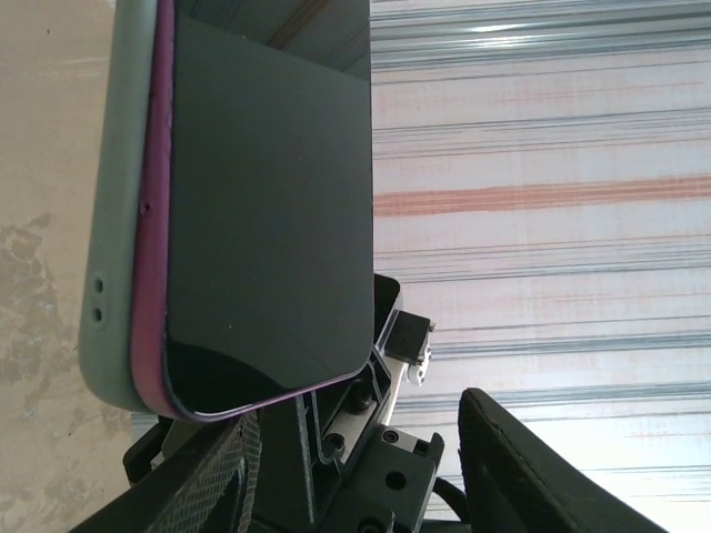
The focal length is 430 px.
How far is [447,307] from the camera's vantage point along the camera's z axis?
2.127 ft

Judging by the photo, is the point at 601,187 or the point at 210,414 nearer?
the point at 210,414

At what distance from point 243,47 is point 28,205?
1.497 feet

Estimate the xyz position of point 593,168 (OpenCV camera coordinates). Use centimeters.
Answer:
(36.9, -14.5, 65.4)

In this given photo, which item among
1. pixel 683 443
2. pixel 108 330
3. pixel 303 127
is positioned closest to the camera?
pixel 108 330

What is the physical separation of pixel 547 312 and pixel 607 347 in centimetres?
10.0

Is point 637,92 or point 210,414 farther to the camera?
point 637,92

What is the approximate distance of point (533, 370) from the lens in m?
0.64

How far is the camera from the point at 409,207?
66.1cm

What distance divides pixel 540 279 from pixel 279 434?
61.2 centimetres

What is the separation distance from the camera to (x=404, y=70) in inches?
26.57

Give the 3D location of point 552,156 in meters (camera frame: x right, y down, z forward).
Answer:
(0.308, -0.165, 0.657)

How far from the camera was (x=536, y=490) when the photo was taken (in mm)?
64

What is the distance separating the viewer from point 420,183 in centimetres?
66.3

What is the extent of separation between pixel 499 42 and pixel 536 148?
17.1 cm

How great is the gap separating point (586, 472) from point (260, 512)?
26.14 inches

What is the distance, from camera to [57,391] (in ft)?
1.48

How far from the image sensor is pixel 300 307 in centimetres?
9.2

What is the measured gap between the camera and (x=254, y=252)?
82 mm

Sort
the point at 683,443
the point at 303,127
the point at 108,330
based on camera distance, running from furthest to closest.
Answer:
the point at 683,443 → the point at 303,127 → the point at 108,330

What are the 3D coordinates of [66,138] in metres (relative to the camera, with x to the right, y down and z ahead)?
(-0.322, -0.142, 0.484)

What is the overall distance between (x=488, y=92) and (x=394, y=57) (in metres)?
0.15

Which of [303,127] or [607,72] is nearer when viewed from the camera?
[303,127]
